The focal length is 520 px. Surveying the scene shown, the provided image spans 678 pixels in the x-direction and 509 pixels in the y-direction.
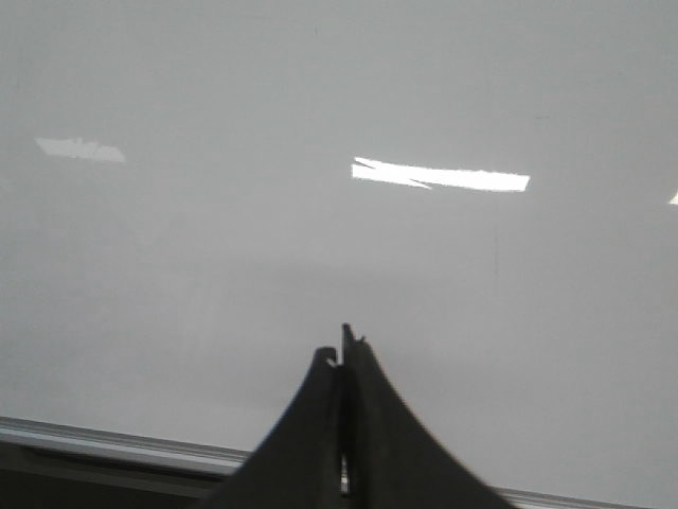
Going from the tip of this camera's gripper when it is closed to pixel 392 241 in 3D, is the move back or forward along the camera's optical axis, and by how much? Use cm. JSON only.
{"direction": "forward", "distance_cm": 23.2}

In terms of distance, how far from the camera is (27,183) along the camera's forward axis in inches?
14.85

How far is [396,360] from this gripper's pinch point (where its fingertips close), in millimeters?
243

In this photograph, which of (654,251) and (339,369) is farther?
(654,251)

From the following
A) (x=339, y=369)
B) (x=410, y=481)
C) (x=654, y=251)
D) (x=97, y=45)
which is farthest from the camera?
(x=97, y=45)

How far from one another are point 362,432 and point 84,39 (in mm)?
380

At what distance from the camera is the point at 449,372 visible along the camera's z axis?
347mm

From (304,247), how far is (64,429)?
8.73 inches

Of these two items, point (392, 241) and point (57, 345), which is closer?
point (392, 241)

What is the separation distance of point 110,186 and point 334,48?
183mm

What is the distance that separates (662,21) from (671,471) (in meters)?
0.281

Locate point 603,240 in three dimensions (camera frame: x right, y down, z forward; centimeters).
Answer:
(16.9, -0.1, 33.3)

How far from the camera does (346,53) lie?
1.143ft

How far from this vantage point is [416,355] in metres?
0.350

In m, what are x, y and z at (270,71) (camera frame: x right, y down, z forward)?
(-0.044, -0.116, 0.355)

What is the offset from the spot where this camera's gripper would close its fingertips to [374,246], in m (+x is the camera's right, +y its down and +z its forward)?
(0.023, -0.029, 0.233)

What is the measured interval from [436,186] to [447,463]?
0.938ft

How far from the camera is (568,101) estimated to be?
0.332 m

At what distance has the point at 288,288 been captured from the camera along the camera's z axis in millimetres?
358

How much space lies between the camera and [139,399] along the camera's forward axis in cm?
37.5

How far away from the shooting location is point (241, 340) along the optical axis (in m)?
0.364

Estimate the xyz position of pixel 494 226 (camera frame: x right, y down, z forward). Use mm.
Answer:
(103, -10, 340)

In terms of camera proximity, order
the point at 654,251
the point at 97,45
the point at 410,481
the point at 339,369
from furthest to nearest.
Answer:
the point at 97,45 > the point at 654,251 > the point at 339,369 > the point at 410,481

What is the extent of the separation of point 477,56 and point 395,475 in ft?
1.048

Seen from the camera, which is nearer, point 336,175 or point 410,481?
point 410,481

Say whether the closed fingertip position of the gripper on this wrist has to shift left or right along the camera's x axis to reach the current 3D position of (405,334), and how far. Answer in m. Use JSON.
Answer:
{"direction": "right", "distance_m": 0.044}

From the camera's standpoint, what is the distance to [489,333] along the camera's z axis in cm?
34.3
